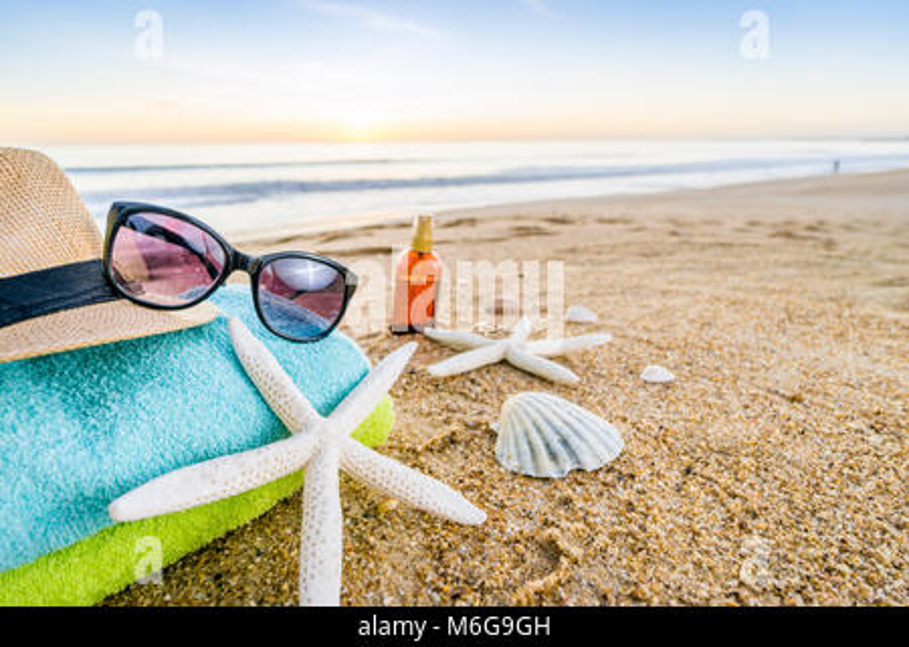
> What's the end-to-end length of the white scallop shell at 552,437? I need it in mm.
Approximately 82 millimetres.
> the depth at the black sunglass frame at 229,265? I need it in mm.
Approximately 348 millimetres.
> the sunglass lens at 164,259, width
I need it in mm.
Approximately 58 millimetres.
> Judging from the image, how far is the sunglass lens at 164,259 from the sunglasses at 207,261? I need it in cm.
Approximately 2.1 centimetres.
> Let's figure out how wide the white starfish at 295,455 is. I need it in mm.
Approximately 182 millimetres.
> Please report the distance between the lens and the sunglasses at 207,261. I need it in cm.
Approximately 34.4 centimetres.
